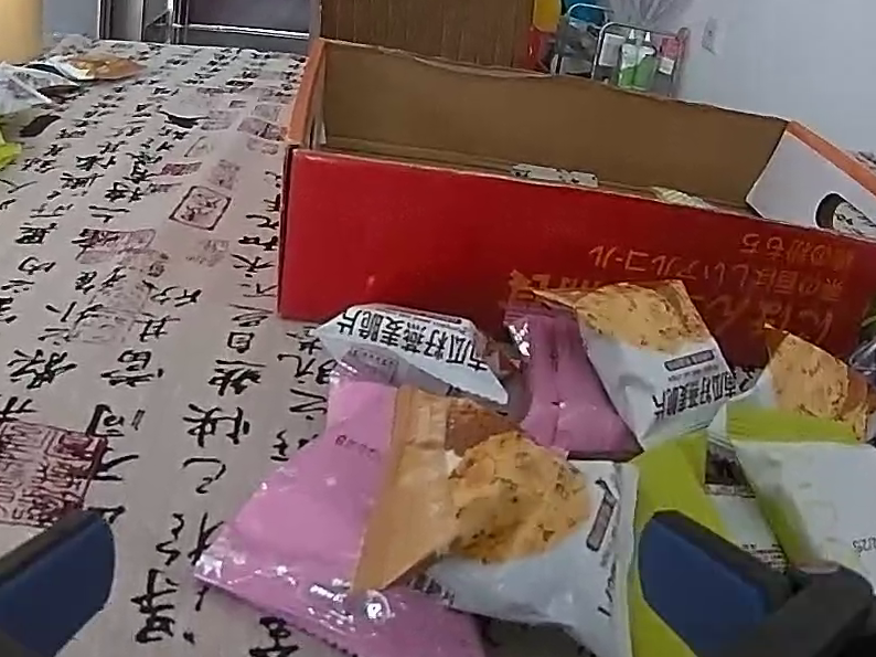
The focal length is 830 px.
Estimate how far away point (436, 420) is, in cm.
19.4
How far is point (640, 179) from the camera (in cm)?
53.6
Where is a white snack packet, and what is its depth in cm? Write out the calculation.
Location: (387, 345)
Opposite edges: (317, 330), (489, 364)
Apparent size = √((489 - 317)² + (364 - 330)²) = 175 px
True size ≈ 5.6 cm
Distance = focal length · true size / apparent size = 830 · 5.6 / 175 = 26.6 cm
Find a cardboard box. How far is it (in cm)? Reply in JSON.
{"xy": [413, 205], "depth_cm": 30.1}
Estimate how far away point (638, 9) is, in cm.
247.1
